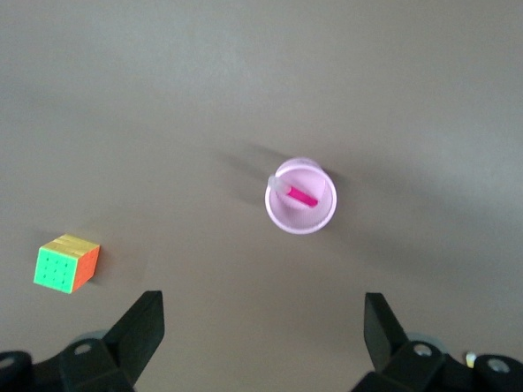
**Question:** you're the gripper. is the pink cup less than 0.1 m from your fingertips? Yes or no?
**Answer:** no

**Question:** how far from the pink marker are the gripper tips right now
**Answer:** 0.26 m

